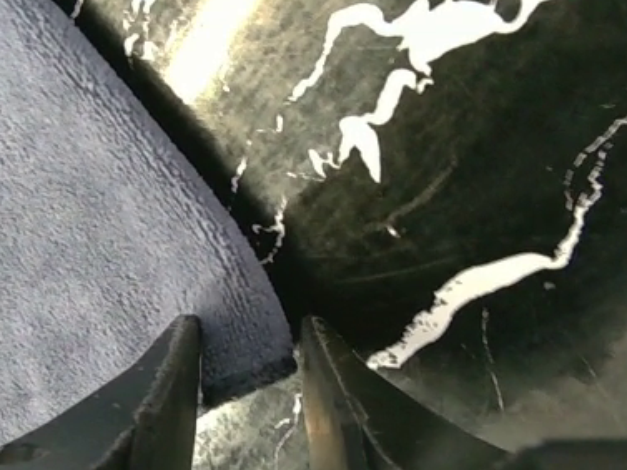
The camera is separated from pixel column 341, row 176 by 13.6 cm.
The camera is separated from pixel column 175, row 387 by 10.2 cm.
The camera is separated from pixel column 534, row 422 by 13.9 cm.
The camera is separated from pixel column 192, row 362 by 12.7 cm.
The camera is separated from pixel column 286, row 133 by 13.7 cm.
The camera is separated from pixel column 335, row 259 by 14.3 cm.
